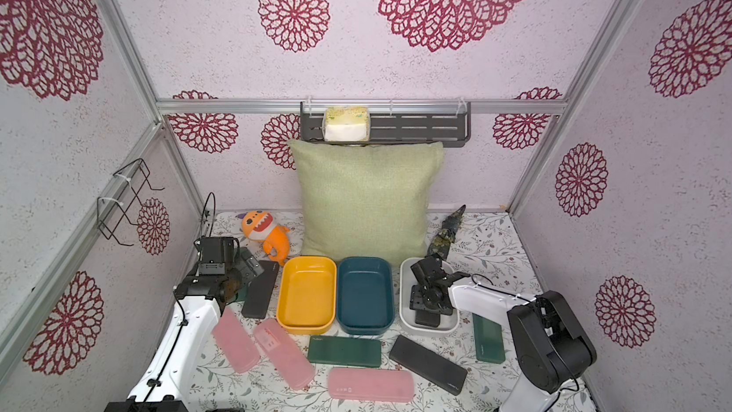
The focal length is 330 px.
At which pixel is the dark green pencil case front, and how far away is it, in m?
(359, 351), 0.892 m
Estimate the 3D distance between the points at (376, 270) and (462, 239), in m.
0.372
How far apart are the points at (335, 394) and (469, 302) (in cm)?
41.3
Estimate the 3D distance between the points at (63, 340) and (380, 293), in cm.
76.7
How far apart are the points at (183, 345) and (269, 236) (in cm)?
63.7
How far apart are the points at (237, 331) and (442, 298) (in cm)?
57.9
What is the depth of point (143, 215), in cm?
92.1
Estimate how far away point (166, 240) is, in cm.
104.3
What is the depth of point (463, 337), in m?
0.925
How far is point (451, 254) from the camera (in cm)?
111.7
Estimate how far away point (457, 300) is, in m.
0.671
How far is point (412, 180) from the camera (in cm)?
87.8
